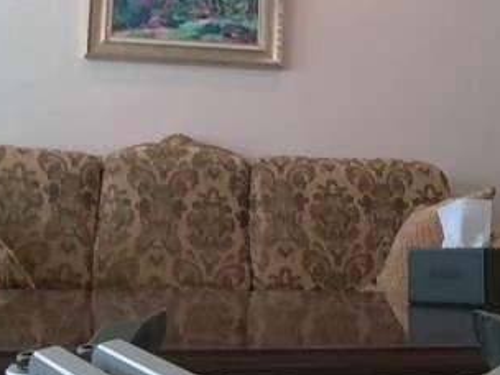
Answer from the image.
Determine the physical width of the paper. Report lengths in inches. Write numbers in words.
three inches

